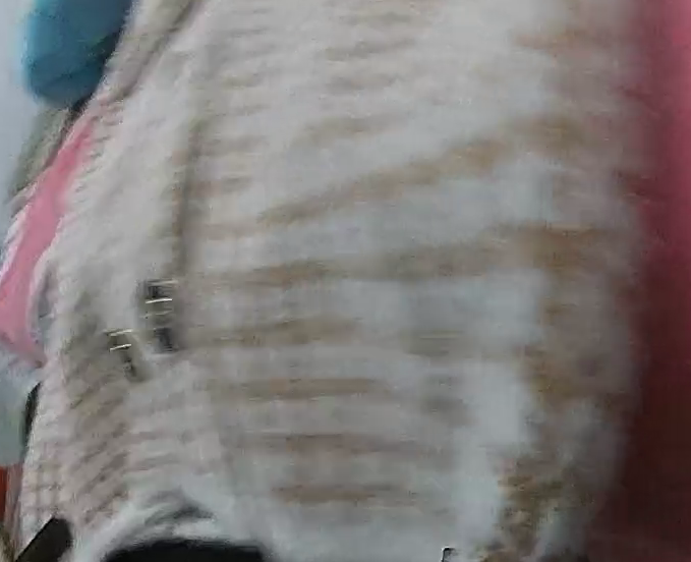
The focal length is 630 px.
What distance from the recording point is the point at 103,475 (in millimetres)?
273

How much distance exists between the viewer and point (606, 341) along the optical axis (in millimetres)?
92

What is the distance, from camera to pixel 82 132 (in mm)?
870

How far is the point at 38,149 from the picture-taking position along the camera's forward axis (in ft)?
3.80

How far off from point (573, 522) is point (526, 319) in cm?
3.5

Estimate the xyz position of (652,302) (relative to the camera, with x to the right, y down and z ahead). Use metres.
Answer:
(0.047, 0.002, 0.090)

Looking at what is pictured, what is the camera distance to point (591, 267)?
0.09 m

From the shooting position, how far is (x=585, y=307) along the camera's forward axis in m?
0.09

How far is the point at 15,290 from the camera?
85.7 centimetres

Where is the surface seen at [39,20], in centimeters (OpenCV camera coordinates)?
(-53.9, -46.1, 92.0)

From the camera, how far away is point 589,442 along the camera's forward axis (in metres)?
0.09

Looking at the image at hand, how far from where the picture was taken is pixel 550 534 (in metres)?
0.09

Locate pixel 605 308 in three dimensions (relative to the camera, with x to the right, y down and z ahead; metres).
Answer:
(0.039, 0.004, 0.090)
